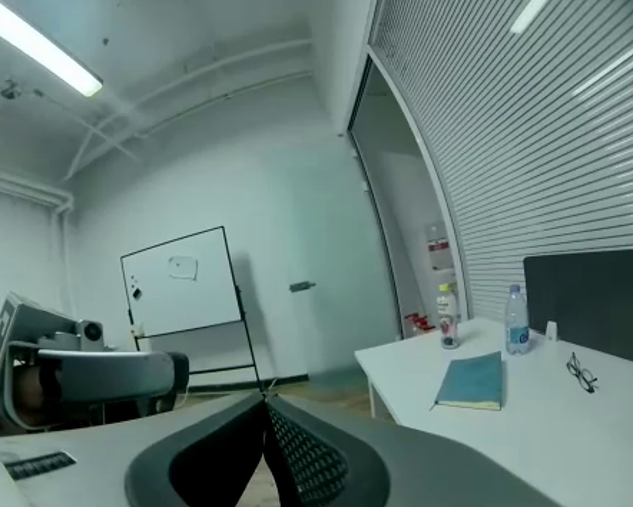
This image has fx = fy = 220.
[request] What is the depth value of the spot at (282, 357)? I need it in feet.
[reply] 6.7 feet from the camera.
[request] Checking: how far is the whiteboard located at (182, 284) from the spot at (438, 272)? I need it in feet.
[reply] About 8.1 feet, straight-line.
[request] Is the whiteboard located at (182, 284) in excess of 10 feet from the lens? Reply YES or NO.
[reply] NO
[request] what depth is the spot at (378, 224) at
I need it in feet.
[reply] Maybe 6.5 feet.
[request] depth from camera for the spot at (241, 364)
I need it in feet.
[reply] Maybe 6.2 feet.
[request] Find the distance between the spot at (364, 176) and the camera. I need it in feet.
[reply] Roughly 6.6 feet from the viewpoint.
